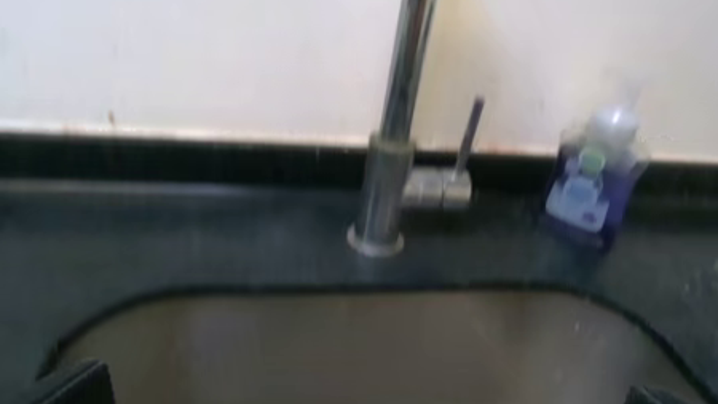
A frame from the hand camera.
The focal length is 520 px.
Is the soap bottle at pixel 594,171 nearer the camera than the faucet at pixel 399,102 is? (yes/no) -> No
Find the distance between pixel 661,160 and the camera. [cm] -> 57.5 cm
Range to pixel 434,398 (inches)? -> 18.4 in
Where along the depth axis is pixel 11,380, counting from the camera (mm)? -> 283 mm
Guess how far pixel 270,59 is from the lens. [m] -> 0.444 m
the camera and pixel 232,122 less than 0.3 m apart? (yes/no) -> No
